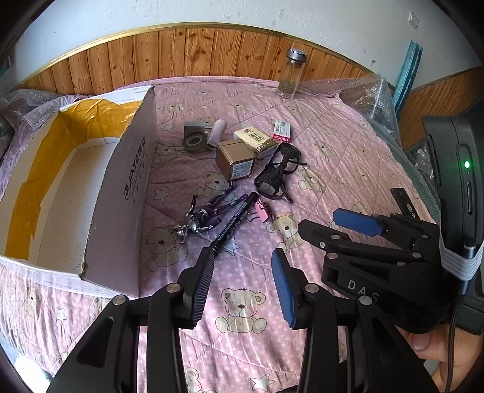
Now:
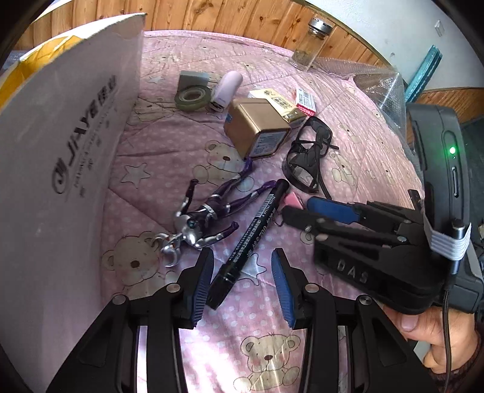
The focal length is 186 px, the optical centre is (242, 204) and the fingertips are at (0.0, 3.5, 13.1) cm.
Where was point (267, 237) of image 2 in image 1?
[241, 227]
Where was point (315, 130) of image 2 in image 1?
[283, 153]
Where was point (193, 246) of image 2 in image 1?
[194, 232]
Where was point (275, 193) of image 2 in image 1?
[247, 201]
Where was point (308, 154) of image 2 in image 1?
[272, 172]
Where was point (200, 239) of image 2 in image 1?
[199, 228]
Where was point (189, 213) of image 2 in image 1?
[193, 214]
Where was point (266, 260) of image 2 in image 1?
[239, 241]
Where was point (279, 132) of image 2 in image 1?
[247, 161]
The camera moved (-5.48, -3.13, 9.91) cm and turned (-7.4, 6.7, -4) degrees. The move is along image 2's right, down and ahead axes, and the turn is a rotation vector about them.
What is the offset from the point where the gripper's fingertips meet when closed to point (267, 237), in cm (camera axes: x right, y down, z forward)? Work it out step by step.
Same point in image 1: (241, 227)
Lens distortion: small
Corrected for the turn = (241, 227) rotated by (7.4, -6.7, 4) degrees = (218, 202)
Parallax in x = 218 - 267 = -49 px
Pixels from centre = 218 - 242 = -24 px
Depth = (focal length × move right - pixels from centre × move ahead) / parallax = (186 × (-5.48) - (-24) × 9.91) / (-49) = (-1019.28 - (-237.84)) / (-49) = -781.44 / (-49) = 15.9 cm
Right of the camera = (x - centre x) × depth / focal length = (267 - 242) × 15.9 / 186 = 2.1 cm
Down from the camera = (y - centre y) × depth / focal length = (237 - 204) × 15.9 / 186 = 2.8 cm
Offset = (right, down, depth) - fingertips = (2.1, 2.8, 15.9) - (0.0, 3.5, 13.1) = (2.1, -0.7, 2.8) cm
Would the fingertips close on that exact spot? no
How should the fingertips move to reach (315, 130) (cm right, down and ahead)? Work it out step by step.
Same point in image 1: (283, 153)
Lens distortion: too large to triangulate
Depth by eye ≈ 22.7 cm
Right of the camera ≈ 10.2 cm
Down from the camera ≈ -10.3 cm
Offset = (right, down, depth) - fingertips = (10.2, -10.3, 22.7) - (0.0, 3.5, 13.1) = (10.2, -13.8, 9.6) cm
Would the fingertips close on that exact spot? no
